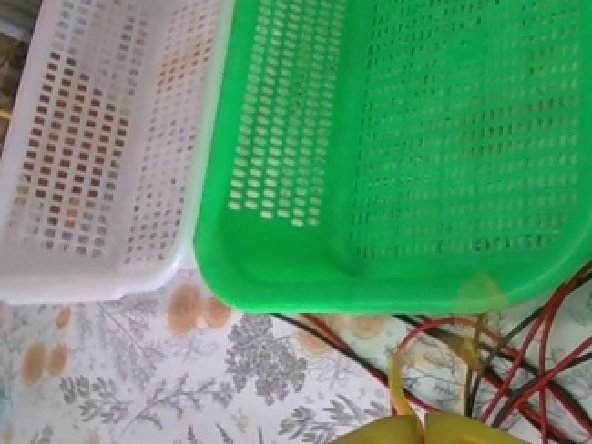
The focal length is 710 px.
Input: Distance of the point at x=75, y=373 from the lens, in meters? Digits only.
Output: 0.676
Input: What's the range from the camera to the point at x=354, y=186, in meters? Digits only.
Output: 0.497
Input: i need the depth for the point at x=585, y=430
Use meters. Digits only.
Output: 0.348
Input: What's the camera-distance offset of the point at x=392, y=100 beyond the point at x=549, y=217, in meters? Digits only.
Output: 0.104
Input: At what distance from the camera does the point at x=487, y=359 appear, in meters? Digits only.
Output: 0.388
Input: Taking depth into account, what's the distance between the point at x=549, y=217 and the point at x=392, y=100, in meters? Digits only.
Output: 0.153
